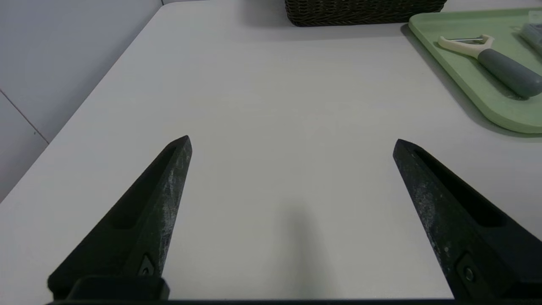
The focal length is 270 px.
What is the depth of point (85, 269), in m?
0.062
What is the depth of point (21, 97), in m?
0.262
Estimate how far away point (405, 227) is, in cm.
18.9
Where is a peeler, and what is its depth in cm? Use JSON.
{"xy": [512, 73], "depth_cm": 28.1}
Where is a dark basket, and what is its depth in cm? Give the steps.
Pixel: (311, 13)
Edge pixels: (287, 13), (421, 13)
Apparent span = 421 - 287 = 134 px
Physical span ≈ 20.7 cm
Depth = focal length × physical span / apparent span = 270 × 20.7 / 134 = 41.7 cm
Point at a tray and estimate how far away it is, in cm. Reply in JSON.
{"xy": [512, 111], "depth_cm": 26.5}
